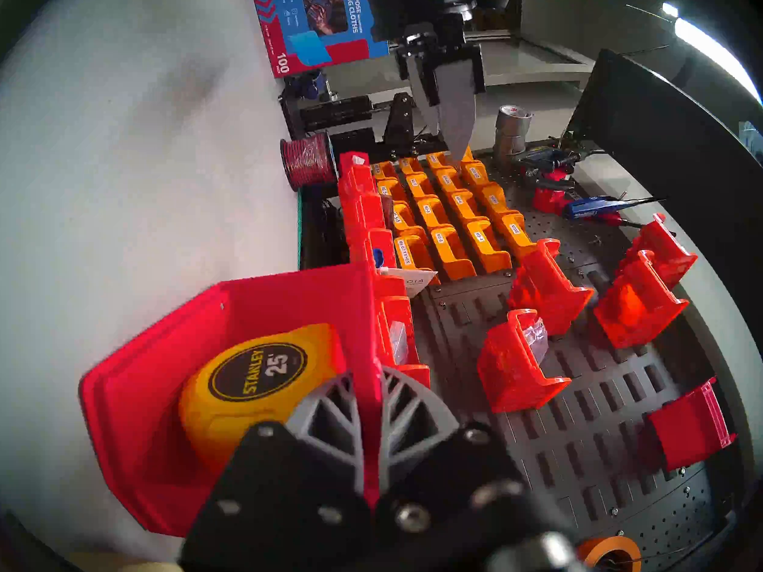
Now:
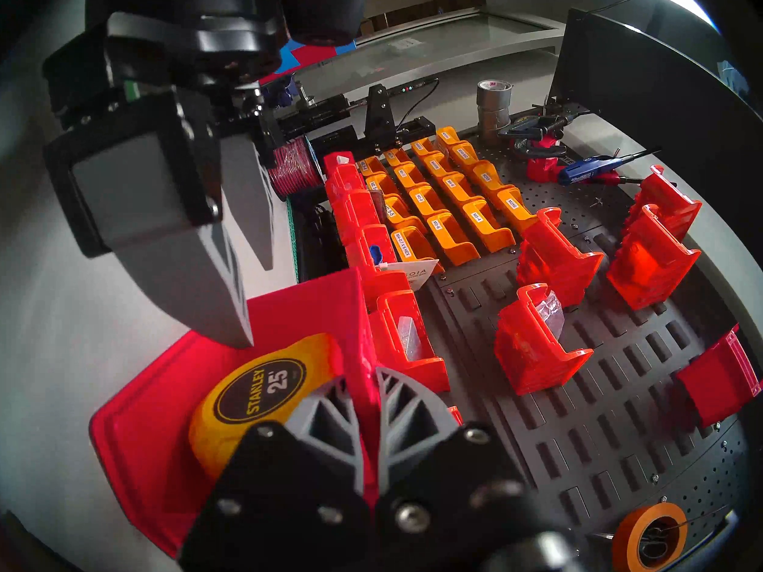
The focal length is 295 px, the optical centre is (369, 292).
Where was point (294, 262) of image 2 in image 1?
[298, 252]
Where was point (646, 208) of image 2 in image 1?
[642, 253]
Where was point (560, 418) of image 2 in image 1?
[531, 440]
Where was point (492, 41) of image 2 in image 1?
[520, 66]
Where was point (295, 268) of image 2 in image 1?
[298, 257]
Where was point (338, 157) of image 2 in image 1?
[354, 157]
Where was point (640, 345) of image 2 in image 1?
[616, 382]
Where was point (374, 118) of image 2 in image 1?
[394, 125]
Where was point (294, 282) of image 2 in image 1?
[298, 270]
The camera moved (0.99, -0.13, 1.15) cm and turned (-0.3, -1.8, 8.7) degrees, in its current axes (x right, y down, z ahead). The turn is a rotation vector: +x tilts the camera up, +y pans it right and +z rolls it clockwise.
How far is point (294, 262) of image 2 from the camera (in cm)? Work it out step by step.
Same point in image 1: (298, 252)
Lens distortion: small
Corrected for the turn = (298, 252) rotated by (0.3, 1.8, -8.7) degrees = (302, 261)
Disparity in x = 302 − 294 = 8 px, too small to triangulate
Estimated depth ≈ 46.3 cm
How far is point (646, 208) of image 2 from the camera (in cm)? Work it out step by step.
Same point in image 1: (642, 253)
Lens distortion: too large to triangulate
Estimated depth ≈ 36.9 cm
